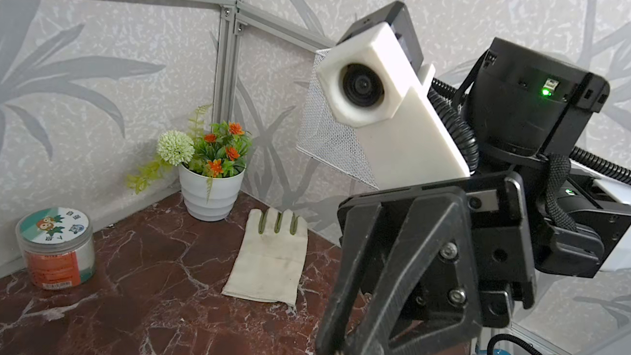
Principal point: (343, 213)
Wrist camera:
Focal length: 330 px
What are the camera-frame x, y, z coordinates of the jar, in centimetres? The axes are x forward, y left, z up.
(45.9, 40.5, -2.2)

Please state where the white glove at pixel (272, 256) is relative to the camera as three numbers (x, y, z) in centimetres, using axes x forward, y left, z up.
(66.5, 14.4, -7.8)

